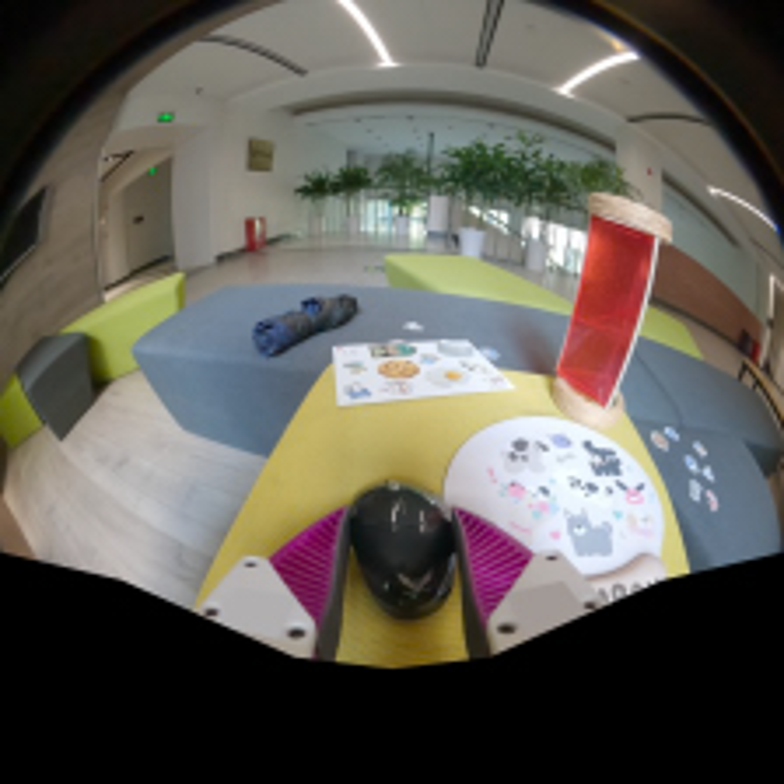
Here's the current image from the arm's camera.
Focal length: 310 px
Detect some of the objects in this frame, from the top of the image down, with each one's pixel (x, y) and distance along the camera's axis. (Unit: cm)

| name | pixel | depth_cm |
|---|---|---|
| framed wall picture | [260, 152] | 390.9 |
| green potted plant | [477, 173] | 293.3 |
| green potted plant | [400, 180] | 505.4 |
| green potted plant | [348, 183] | 512.9 |
| green potted plant | [316, 187] | 520.1 |
| red fire extinguisher box | [253, 225] | 431.6 |
| red cylindrical lamp | [621, 239] | 21.1 |
| green upholstered bench | [449, 274] | 106.2 |
| white rectangular sticker sheet | [400, 369] | 38.5 |

